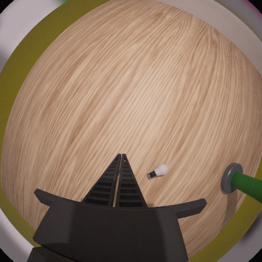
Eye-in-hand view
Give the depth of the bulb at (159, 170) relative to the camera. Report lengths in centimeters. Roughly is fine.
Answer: 19 centimeters.
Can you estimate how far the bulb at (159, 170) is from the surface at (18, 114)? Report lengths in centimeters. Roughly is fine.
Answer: 44 centimeters.
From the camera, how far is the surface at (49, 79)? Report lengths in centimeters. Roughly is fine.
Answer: 22 centimeters.
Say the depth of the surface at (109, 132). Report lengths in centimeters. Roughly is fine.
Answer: 21 centimeters.
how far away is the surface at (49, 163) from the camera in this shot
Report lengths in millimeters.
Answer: 212 millimeters.
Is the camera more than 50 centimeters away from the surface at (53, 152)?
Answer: No.
